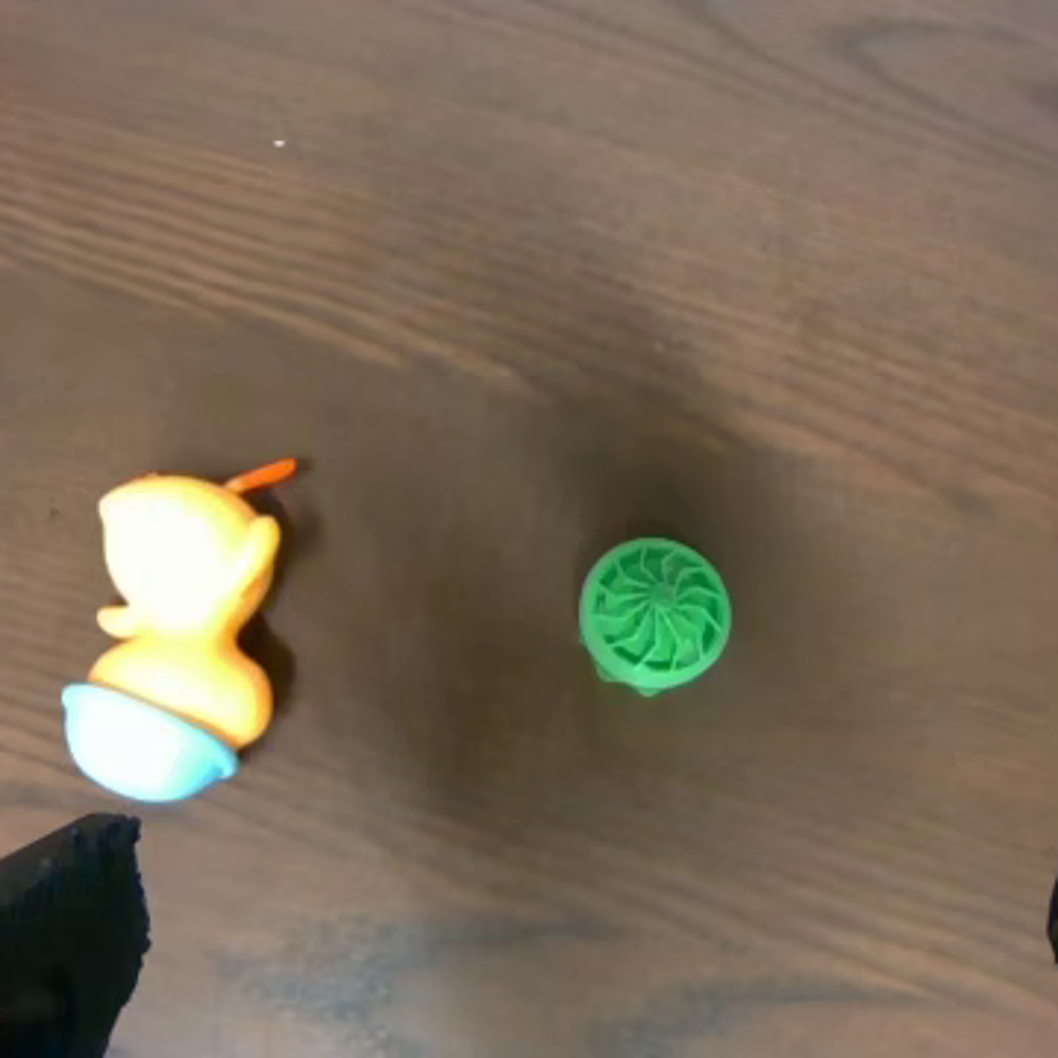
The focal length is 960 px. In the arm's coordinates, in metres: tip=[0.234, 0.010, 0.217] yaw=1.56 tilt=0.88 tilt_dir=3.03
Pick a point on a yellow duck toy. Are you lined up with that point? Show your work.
Yellow duck toy: pixel (171, 706)
Where the gripper would land if lowered vertically: (488, 924)
Gap right in the image ≈ -0.097 m
Gap up in the image ≈ 0.057 m
Image right, in the arm's axes = (cos(yaw), sin(yaw)) = (cos(1.56), sin(1.56)) = (0.011, 1.000)
Image up, in the arm's axes = (-sin(yaw), cos(yaw)) = (-1.000, 0.011)
Move = gap right × image right + gap up × image up = -0.097 × (0.011, 1.000) + 0.057 × (-1.000, 0.011) = (-0.058, -0.096) m
Goal = tip + move = (0.234, 0.010) + (-0.058, -0.096) = (0.176, -0.086) m
Length of the move = √((-0.058)² + (-0.096)²) = 0.112 m
Lined up (within 0.02 m)? 0.112 ≥ 0.02, so no
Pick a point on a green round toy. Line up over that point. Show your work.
Green round toy: pixel (653, 598)
Where the gripper would land if lowered vertically: (488, 924)
Gap right in the image ≈ 0.049 m
Gap up in the image ≈ 0.102 m
Image right, in the arm's axes = (cos(yaw), sin(yaw)) = (cos(1.56), sin(1.56)) = (0.011, 1.000)
Image up, in the arm's axes = (-sin(yaw), cos(yaw)) = (-1.000, 0.011)
Move = gap right × image right + gap up × image up = 0.049 × (0.011, 1.000) + 0.102 × (-1.000, 0.011) = (-0.101, 0.050) m
Goal = tip + move = (0.234, 0.010) + (-0.101, 0.050) = (0.133, 0.060) m
Length of the move = √((-0.101)² + 0.050²) = 0.113 m
Lined up before moving (within 0.02 m)? 0.113 ≥ 0.02, so no
